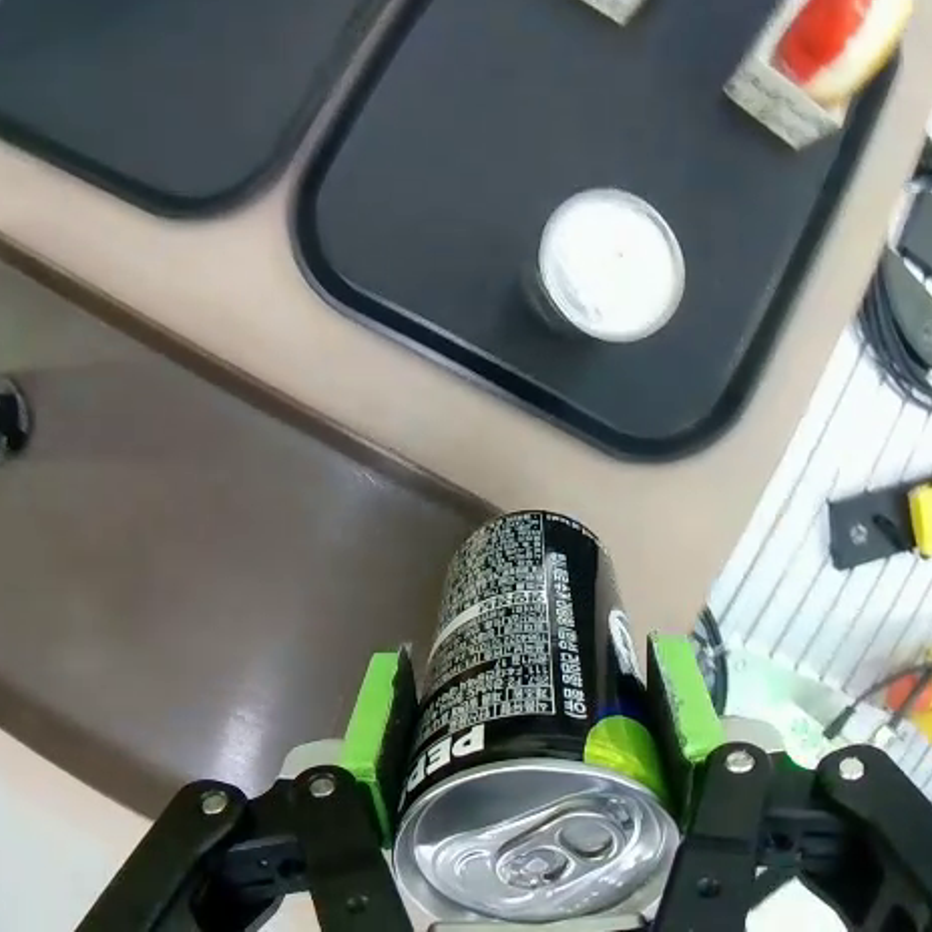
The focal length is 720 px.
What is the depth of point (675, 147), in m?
0.363
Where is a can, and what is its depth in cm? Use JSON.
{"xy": [533, 820], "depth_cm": 10.3}
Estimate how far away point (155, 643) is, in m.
0.383
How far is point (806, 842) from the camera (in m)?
0.092
